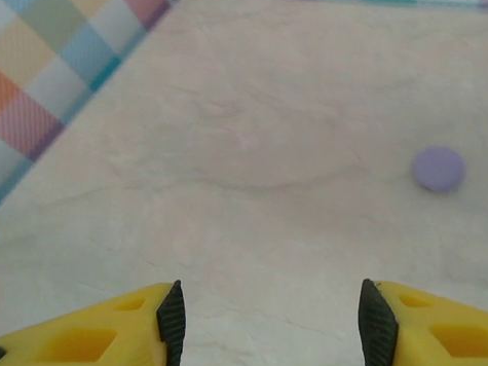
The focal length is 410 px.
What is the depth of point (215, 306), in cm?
42.2
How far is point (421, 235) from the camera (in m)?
0.39
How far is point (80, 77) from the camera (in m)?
0.77
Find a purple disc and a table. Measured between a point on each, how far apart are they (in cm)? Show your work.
Purple disc: pixel (439, 168), depth ≈ 40.5 cm
Table: pixel (279, 108), depth ≈ 55.2 cm
Difference across the image ≈ 17.2 cm
Depth difference = 55.2 - 40.5 = 14.7 cm
Distance = sqrt(difference across the image^2 + depth difference^2) = sqrt(17.2^2 + 14.7^2) = 22.6 cm
